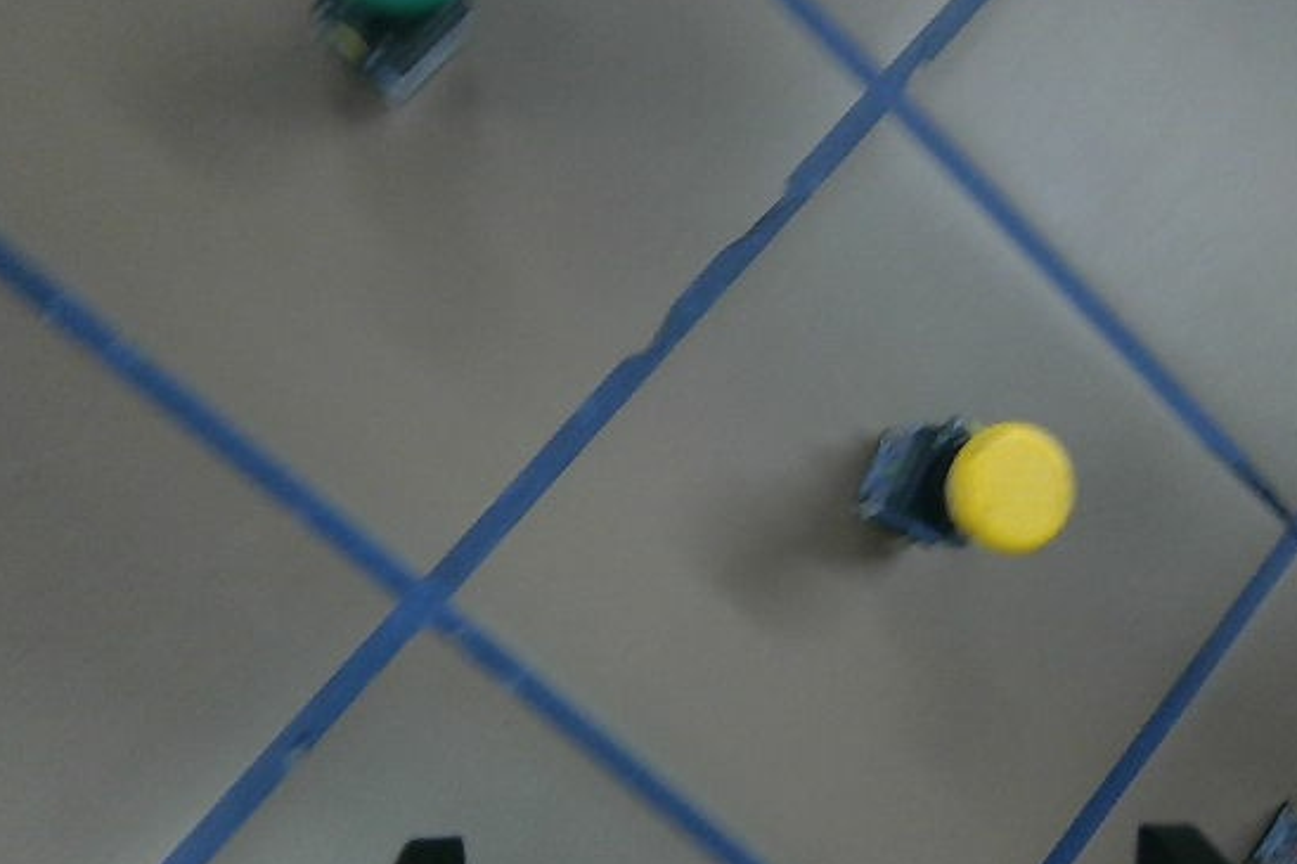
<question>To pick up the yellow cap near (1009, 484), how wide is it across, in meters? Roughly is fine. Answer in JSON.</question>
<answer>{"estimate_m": 0.04}</answer>
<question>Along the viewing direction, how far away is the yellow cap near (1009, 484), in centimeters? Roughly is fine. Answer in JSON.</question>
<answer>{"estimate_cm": 30}</answer>
